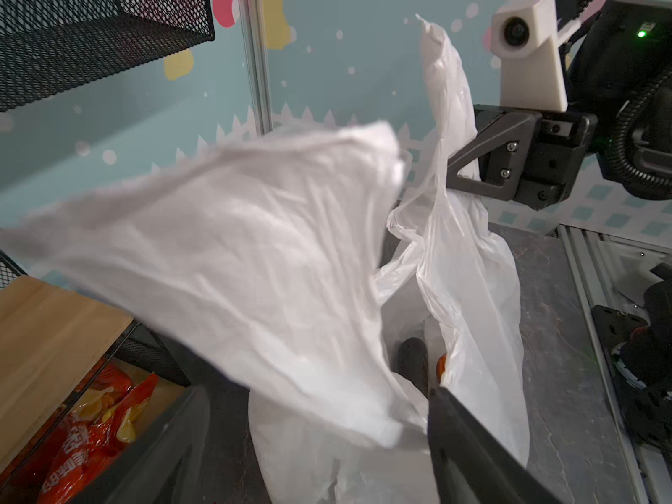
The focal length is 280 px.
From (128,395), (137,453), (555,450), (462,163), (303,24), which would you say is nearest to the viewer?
(137,453)

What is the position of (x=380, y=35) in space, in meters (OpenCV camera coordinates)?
(0.083, -0.393, 0.541)

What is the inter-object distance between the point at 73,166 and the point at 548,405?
0.71 meters

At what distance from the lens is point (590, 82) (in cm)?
25.6

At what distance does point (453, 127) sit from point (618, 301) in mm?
538

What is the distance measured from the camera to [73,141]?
1.162 ft

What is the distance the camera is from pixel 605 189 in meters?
0.58

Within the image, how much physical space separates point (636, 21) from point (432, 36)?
185 mm

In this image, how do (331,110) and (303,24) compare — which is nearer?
(303,24)

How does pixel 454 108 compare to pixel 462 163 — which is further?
pixel 462 163

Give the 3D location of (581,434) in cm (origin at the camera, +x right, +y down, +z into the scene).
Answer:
(30.0, 21.0, 37.8)

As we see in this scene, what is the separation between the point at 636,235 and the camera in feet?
2.04

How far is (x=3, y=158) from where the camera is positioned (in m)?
0.29

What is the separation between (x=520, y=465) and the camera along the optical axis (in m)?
0.07

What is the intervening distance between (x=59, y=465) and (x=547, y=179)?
44.3cm

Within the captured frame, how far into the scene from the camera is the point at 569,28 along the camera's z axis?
0.21 m

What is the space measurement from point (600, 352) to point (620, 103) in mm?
361

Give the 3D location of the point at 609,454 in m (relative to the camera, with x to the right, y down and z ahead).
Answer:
(0.321, 0.223, 0.367)

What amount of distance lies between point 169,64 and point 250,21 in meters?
0.22

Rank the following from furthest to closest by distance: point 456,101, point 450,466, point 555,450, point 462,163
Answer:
point 555,450 → point 462,163 → point 456,101 → point 450,466

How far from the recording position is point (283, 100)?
0.69 metres

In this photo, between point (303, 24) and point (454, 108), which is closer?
point (454, 108)

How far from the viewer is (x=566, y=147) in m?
0.22
